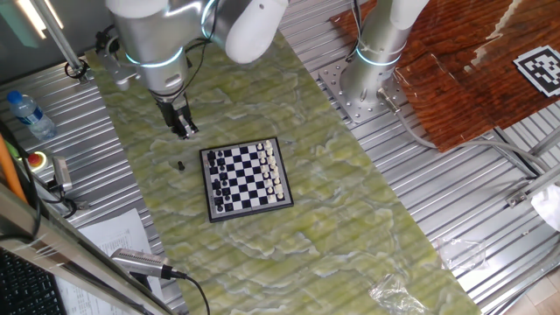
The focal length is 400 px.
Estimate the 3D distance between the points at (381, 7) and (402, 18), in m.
0.06
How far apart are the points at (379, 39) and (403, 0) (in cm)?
14.3
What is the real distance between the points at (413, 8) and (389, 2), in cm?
6.0
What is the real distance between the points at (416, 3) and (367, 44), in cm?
16.7
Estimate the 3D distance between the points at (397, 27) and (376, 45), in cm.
7.8
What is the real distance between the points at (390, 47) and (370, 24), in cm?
7.9
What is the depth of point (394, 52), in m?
1.05
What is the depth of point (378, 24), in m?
0.98
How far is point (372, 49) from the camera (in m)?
1.05
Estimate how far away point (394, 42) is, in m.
1.01
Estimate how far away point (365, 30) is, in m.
1.03
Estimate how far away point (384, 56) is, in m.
1.05
